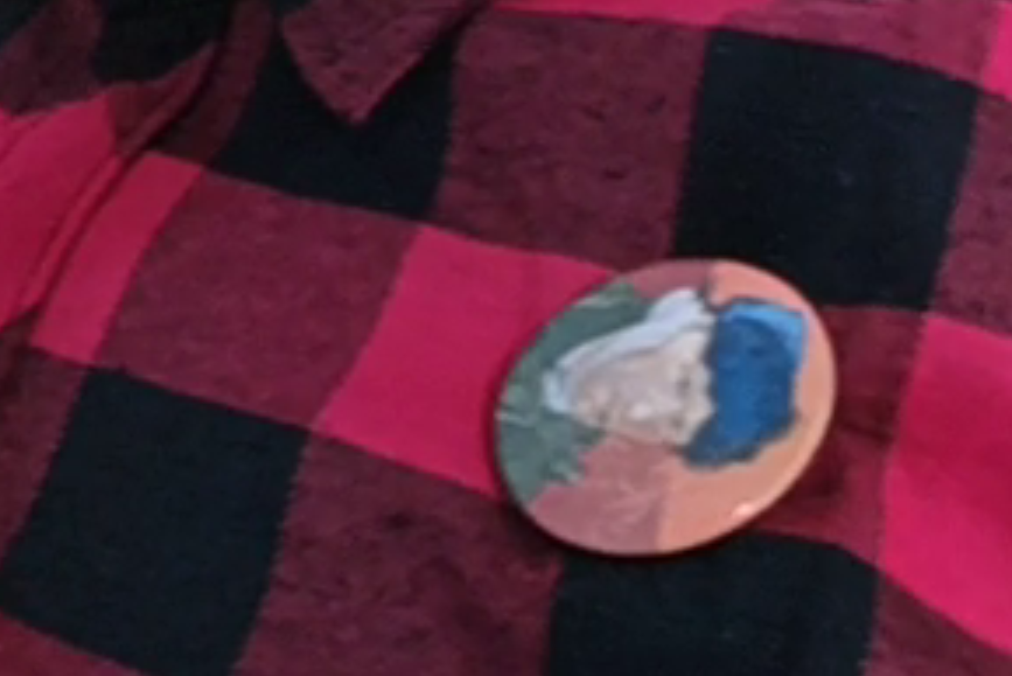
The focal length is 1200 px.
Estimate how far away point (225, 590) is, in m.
0.143
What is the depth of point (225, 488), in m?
0.149
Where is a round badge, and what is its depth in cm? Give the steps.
Position in the image: (667, 411)
Endpoints: (509, 488), (825, 330)
Apparent span = sqrt((825 - 509)**2 + (488 - 330)**2) = 353 px
Actual span ~ 4.4 cm
Distance = focal length * actual span / apparent span = 1200 * 4.4 / 353 = 15.0 cm
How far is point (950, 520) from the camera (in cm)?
14.2
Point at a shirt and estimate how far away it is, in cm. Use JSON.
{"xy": [75, 176], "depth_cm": 17.0}
